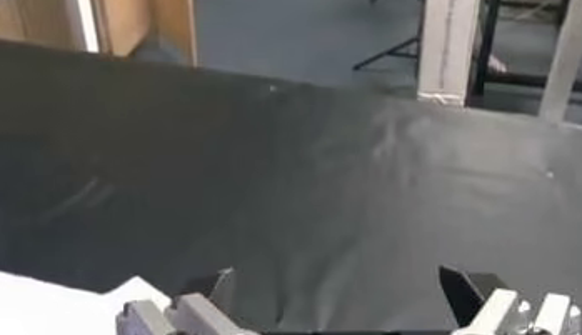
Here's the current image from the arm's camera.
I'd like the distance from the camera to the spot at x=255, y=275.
approx. 371 millimeters
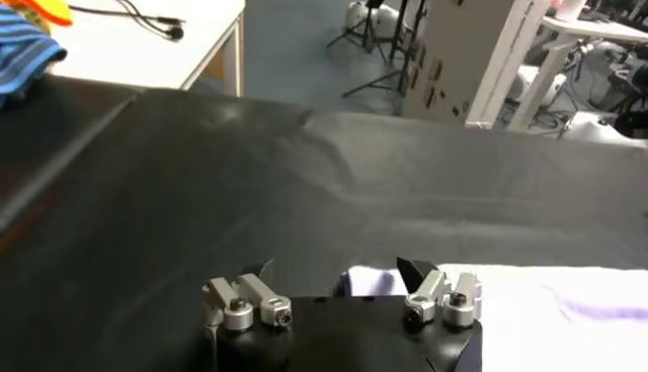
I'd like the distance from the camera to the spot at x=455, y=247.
approx. 277 millimeters
